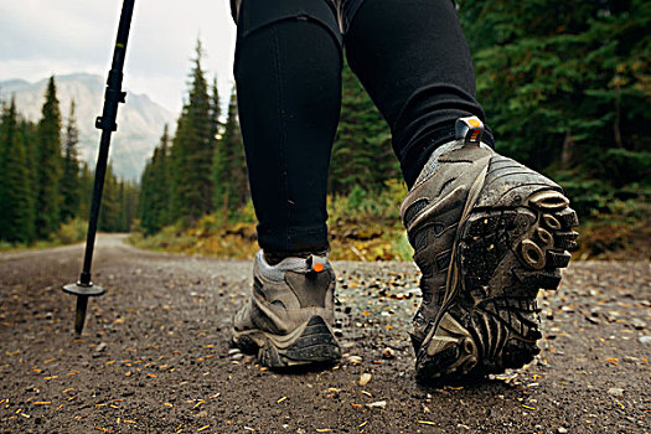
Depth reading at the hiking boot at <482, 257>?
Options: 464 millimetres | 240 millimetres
464 millimetres

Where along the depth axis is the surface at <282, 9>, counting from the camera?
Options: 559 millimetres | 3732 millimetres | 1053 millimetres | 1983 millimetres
559 millimetres

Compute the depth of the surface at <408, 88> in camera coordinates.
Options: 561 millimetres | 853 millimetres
561 millimetres

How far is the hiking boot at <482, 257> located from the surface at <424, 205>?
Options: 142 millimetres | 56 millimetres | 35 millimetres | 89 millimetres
89 millimetres

